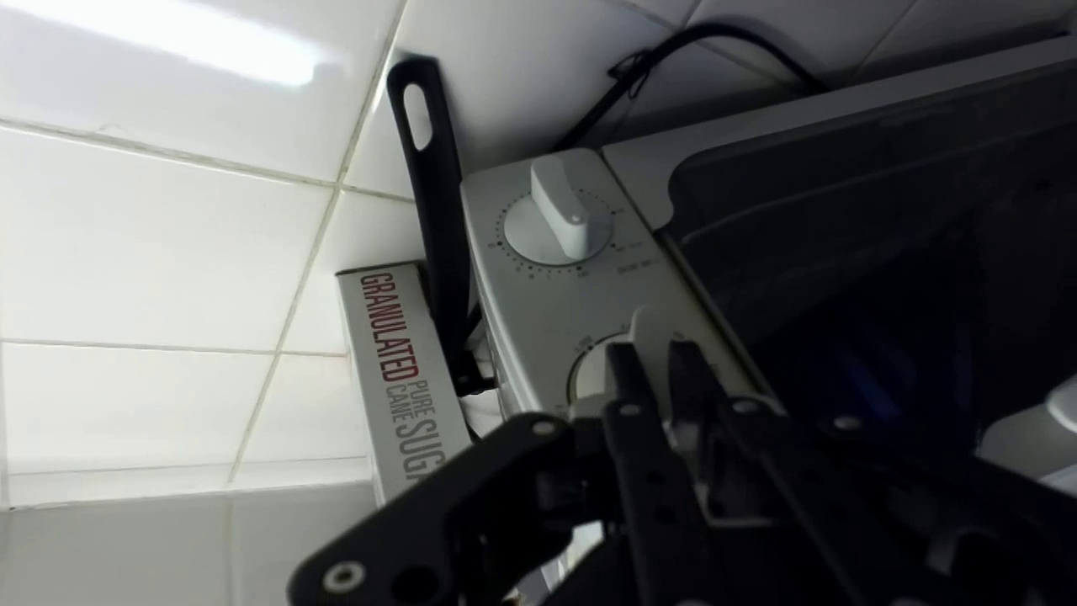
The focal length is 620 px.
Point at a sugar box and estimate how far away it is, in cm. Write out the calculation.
Location: (396, 362)
Endpoints: (359, 388), (447, 371)
Apparent span = sqrt((447 - 359)^2 + (388 - 371)^2) = 90 px
Real span ≈ 3.8 cm
Distance from the camera = focal length * real span / apparent span = 620 * 3.8 / 90 = 26.2 cm
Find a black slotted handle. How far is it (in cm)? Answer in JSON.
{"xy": [433, 176], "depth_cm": 25.7}
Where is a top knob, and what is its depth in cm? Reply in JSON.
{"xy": [647, 324], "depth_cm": 18.4}
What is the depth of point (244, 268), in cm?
27.9
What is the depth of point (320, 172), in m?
0.254
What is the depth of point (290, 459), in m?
0.411
